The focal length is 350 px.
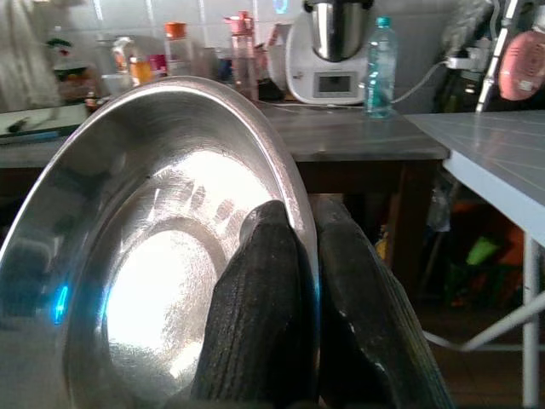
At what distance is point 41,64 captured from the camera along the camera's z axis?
1196 millimetres

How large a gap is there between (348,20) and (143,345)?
99.1cm

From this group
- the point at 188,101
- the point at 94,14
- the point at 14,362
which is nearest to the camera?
the point at 188,101

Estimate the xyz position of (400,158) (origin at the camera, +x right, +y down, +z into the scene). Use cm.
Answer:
(22.3, -7.7, 60.9)

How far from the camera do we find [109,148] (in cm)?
15.3

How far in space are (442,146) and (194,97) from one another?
0.599m

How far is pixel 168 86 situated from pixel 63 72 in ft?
4.025

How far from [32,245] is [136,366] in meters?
0.075

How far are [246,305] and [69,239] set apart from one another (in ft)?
0.468

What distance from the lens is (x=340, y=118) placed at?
0.850 m

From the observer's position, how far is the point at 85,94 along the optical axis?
1158mm

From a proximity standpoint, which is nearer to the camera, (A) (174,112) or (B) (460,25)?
(A) (174,112)

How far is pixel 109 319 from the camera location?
0.160m

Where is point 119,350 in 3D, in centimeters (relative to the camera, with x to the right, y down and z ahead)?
(-6.8, 6.5, 15.1)

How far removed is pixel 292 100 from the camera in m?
1.094

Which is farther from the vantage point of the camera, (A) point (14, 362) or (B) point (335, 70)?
(B) point (335, 70)

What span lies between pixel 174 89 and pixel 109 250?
3.68 inches

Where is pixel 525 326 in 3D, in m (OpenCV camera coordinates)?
(0.541, 0.269, 0.742)

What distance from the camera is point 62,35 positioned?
1196mm

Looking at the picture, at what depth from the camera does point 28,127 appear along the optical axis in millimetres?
883

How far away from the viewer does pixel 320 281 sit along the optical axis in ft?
0.231

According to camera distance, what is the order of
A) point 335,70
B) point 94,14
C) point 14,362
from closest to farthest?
1. point 14,362
2. point 335,70
3. point 94,14
